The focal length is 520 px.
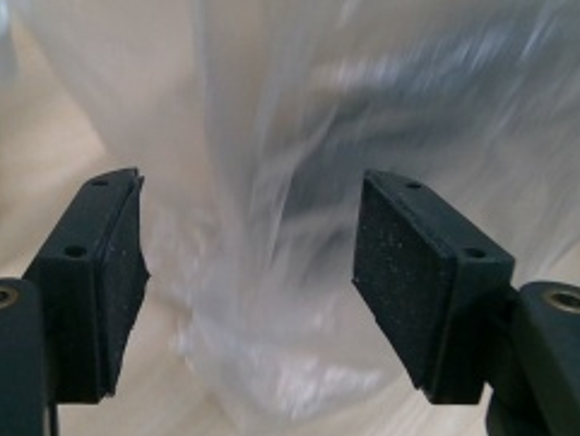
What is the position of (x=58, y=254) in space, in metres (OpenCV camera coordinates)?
(-0.034, 0.005, 0.073)

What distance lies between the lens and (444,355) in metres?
0.08

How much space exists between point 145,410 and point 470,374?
0.13m

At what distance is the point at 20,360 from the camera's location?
58 millimetres

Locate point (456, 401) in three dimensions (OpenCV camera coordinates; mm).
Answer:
(26, 29, 87)

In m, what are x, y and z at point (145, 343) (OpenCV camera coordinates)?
(-0.055, 0.047, 0.192)

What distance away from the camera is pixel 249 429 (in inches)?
7.37

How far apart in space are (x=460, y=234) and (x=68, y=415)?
149mm

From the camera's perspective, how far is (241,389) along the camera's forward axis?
19.3 centimetres

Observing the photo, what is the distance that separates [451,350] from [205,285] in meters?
0.13

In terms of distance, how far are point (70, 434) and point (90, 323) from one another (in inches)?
4.72

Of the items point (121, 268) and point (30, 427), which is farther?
point (121, 268)

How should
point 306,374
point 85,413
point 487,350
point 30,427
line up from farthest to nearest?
point 306,374 → point 85,413 → point 487,350 → point 30,427

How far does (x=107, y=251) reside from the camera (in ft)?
0.25

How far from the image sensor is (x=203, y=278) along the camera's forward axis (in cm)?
19.9

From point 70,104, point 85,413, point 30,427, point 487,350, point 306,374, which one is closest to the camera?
point 30,427

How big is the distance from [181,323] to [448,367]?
0.13 m

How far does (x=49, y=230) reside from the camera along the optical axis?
20.4 cm

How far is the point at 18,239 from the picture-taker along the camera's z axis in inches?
7.80

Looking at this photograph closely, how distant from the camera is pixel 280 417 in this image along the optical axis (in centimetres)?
19.2

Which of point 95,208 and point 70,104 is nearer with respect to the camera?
point 95,208

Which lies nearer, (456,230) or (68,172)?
(456,230)
